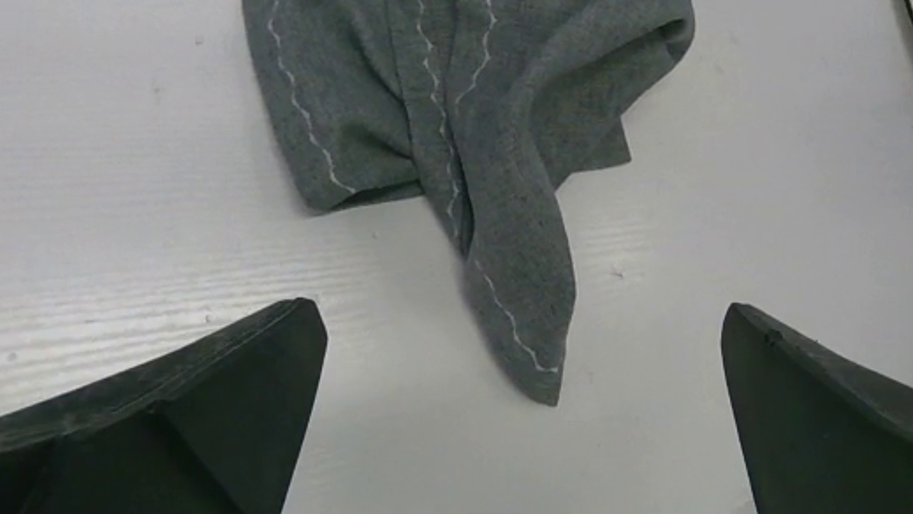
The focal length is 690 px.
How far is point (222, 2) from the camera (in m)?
0.360
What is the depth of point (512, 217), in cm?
33.9
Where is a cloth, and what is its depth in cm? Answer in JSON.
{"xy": [460, 27], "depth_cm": 38.4}
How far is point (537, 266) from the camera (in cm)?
34.5
